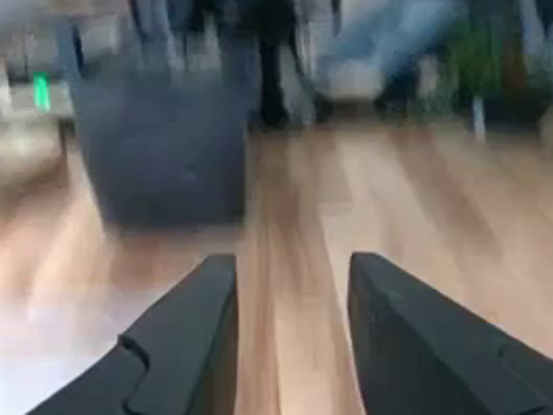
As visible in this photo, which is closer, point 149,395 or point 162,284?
point 149,395

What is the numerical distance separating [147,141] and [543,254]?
30.9 centimetres

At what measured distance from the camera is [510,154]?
681 mm

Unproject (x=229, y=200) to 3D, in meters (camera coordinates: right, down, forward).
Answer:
(-0.039, -0.006, 0.544)

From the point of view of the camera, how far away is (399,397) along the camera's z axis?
3.37 inches

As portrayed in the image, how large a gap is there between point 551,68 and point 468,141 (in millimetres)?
107

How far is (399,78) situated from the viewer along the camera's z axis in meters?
0.767

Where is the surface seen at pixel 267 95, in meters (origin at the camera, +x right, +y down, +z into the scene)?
(-0.012, -0.126, 0.759)

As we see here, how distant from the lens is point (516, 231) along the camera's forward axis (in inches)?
21.48

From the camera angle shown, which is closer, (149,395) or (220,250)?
(149,395)

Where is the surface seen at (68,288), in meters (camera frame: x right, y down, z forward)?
(-0.156, 0.060, 0.500)

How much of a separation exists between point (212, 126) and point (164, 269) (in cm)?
11.5

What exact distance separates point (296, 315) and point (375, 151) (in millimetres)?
290

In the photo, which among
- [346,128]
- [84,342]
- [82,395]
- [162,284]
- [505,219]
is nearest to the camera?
[82,395]

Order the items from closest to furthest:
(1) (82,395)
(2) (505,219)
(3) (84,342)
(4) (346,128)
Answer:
(1) (82,395) < (3) (84,342) < (2) (505,219) < (4) (346,128)

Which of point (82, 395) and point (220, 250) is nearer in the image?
point (82, 395)

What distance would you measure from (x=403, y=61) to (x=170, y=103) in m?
0.343

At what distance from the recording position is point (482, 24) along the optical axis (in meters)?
0.696

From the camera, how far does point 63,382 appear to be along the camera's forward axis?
1.339 feet

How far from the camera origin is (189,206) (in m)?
0.544

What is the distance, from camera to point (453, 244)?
1.749 ft

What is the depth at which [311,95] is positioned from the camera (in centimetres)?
77.9
